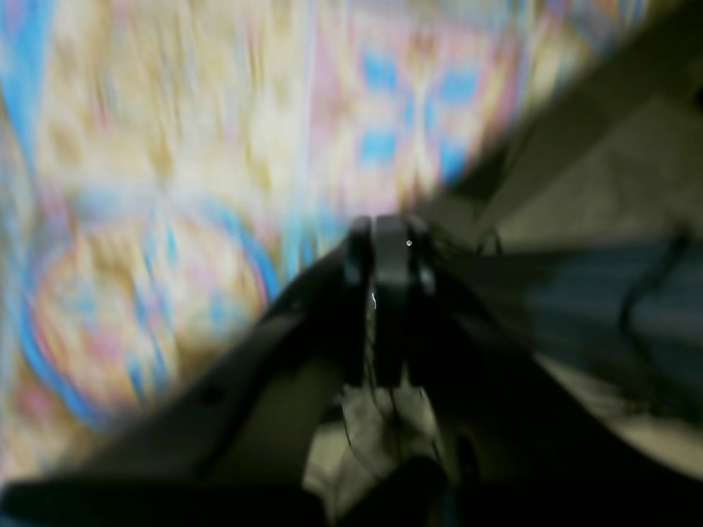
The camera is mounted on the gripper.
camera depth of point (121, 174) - 147 mm
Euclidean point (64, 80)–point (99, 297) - 77 mm
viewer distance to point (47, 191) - 145 mm
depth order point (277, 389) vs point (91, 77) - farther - point (91, 77)
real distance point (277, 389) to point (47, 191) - 128 mm
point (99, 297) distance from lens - 144 mm
